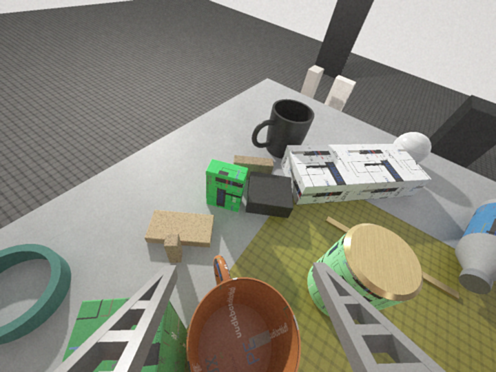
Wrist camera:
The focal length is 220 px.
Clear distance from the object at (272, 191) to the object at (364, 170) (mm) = 5
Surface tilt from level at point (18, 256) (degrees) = 90
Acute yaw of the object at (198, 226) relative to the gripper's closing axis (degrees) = 3
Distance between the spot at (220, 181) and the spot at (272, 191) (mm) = 89
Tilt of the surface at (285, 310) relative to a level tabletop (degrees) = 89
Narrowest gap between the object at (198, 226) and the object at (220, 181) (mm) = 23
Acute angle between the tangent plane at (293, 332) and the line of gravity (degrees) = 1
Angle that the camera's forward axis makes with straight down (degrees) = 40
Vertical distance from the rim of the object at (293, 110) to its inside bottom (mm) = 85
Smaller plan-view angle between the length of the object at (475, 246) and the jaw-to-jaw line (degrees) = 38
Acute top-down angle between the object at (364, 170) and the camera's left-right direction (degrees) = 10
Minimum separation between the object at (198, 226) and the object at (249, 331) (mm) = 42
